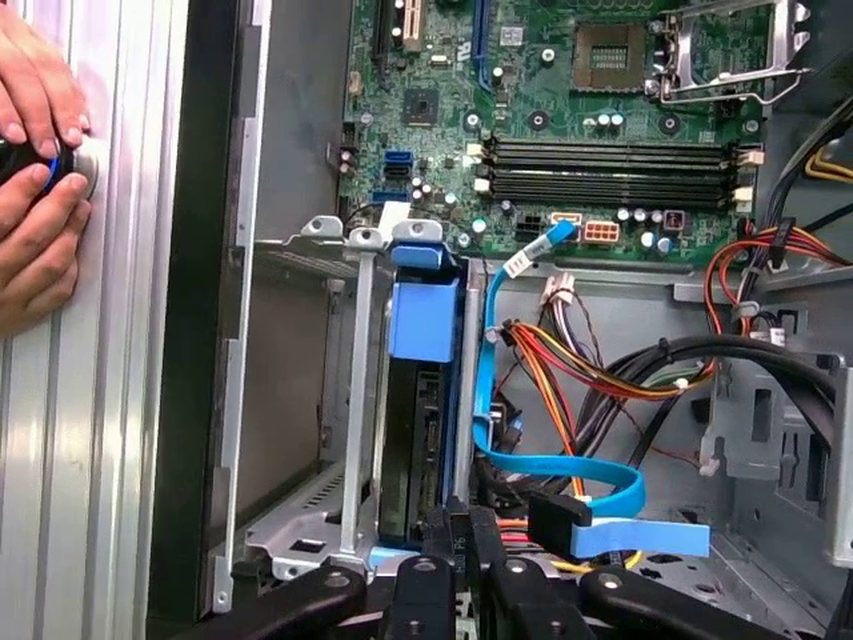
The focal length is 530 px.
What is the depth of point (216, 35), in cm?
17.4
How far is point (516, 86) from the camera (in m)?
0.313
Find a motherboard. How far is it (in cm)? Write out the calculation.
Position in the image: (508, 116)
Opposite edges: (346, 118), (760, 136)
Apparent span = sqrt((760 - 346)^2 + (136 - 118)^2) = 414 px
Physical span ≈ 24.1 cm
Depth = focal length * physical span / apparent span = 530 * 24.1 / 414 = 30.9 cm
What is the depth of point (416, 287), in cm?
18.1
